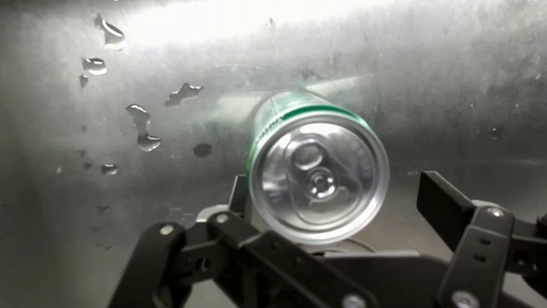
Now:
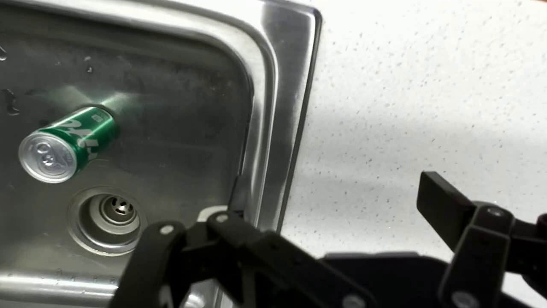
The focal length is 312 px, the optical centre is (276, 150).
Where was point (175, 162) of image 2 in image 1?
[436, 158]
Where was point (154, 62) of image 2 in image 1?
out of view
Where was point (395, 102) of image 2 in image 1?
out of view
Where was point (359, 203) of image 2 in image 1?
out of view
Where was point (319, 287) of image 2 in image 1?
on the gripper
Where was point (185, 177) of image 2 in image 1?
[457, 183]
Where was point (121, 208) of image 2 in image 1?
hidden
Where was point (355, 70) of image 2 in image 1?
out of view
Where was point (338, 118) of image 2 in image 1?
out of view
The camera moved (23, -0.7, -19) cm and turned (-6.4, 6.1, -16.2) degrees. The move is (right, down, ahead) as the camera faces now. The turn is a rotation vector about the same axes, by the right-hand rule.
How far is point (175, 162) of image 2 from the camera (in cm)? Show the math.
Same point in image 1: (436, 158)
Lens distortion: small
Corrected for the turn = (436, 158) rotated by (6.4, -6.1, 16.2) degrees = (393, 162)
Parallax in x = 393 - 175 = 218 px
Pixels from centre = 393 - 276 = 117 px
Depth = (focal length * move right - pixels from centre * move ahead) / parallax = (312 * 23 - 117 * (-19)) / 218 = (7176 - (-2223)) / 218 = 9399 / 218 = 43.1 cm
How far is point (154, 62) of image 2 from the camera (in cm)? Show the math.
Same point in image 1: out of view, so can't triangulate
Depth by eye: about 38.3 cm
